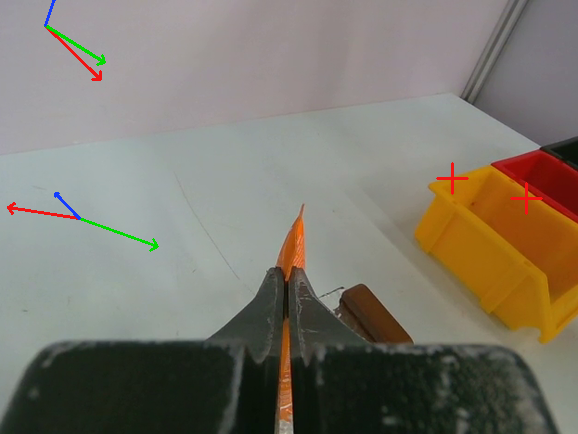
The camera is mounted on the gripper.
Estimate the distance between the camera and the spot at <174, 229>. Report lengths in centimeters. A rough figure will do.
39 centimeters
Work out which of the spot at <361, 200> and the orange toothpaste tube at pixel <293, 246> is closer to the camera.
the orange toothpaste tube at pixel <293, 246>
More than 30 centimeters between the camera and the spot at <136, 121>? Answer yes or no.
yes
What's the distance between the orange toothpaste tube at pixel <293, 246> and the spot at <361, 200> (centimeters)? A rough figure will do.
33 centimeters
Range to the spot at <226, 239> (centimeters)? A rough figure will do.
39 centimeters
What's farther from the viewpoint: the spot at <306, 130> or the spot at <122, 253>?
the spot at <306, 130>
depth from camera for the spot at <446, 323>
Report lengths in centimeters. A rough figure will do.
36 centimeters
